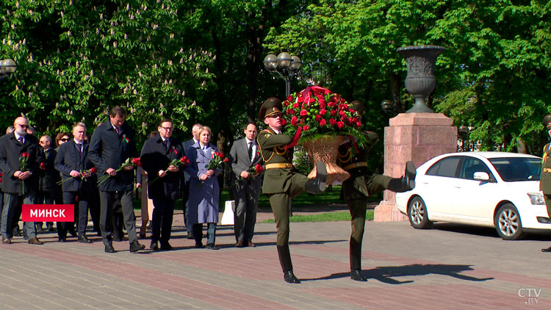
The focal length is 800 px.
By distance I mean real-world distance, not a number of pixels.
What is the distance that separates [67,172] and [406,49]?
8.96m

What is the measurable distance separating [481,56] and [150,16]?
11.9 m

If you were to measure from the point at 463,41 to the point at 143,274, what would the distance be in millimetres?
21898

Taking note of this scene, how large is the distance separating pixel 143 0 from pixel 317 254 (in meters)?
15.1

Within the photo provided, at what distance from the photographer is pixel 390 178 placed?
8.39 m

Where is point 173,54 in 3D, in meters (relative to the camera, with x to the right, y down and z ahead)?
(-3.24, -3.17, 25.33)

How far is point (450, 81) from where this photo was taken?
33.0 m

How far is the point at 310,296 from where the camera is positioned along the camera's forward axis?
756 cm

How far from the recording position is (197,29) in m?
32.2

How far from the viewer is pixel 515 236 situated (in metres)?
13.7

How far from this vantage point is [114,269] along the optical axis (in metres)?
9.31

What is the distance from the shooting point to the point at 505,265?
10203 millimetres

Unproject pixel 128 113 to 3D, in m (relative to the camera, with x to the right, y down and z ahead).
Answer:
(-4.31, -1.21, 23.47)

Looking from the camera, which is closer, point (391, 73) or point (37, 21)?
point (37, 21)

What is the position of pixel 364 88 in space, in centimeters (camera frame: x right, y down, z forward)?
(428, -319, 3844)

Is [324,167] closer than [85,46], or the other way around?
[324,167]

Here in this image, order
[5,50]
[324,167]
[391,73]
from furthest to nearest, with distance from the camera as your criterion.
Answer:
[391,73] > [5,50] > [324,167]

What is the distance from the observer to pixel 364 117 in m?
33.4

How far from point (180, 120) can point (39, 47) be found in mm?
4679

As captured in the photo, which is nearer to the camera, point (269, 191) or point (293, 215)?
point (269, 191)

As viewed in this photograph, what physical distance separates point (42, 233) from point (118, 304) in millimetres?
8517

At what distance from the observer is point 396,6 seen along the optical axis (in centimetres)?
2847

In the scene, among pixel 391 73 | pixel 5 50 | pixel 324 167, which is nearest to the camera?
pixel 324 167
